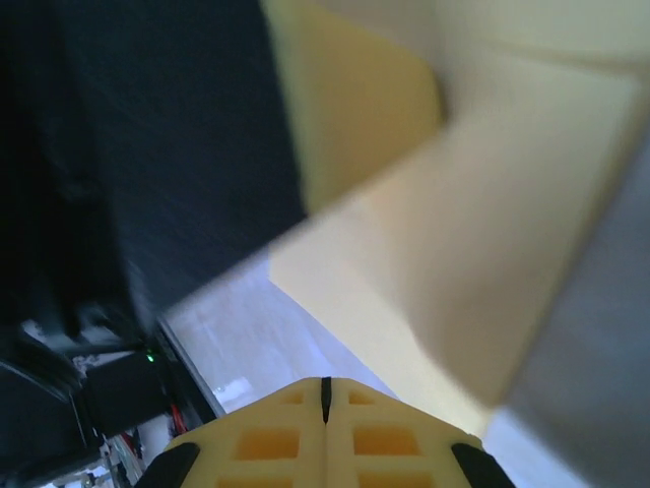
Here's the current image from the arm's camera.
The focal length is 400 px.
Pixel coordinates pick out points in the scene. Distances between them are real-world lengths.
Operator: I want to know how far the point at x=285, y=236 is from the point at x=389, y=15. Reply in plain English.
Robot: As the crow flies, the point at x=285, y=236 to the point at x=389, y=15 is 6.1 centimeters.
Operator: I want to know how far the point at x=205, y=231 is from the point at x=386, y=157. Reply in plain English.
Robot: As the crow flies, the point at x=205, y=231 to the point at x=386, y=157 is 3.4 centimeters.
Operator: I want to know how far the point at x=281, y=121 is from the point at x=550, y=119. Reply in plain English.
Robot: As the crow flies, the point at x=281, y=121 to the point at x=550, y=119 is 4.7 centimeters.
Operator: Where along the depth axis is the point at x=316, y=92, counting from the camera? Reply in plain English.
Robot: From where the picture was taken, the point at x=316, y=92 is about 6.1 centimeters away.
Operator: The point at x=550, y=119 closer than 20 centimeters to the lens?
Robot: yes
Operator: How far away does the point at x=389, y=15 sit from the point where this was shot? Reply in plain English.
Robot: The point at x=389, y=15 has a depth from the camera of 9.0 centimeters.
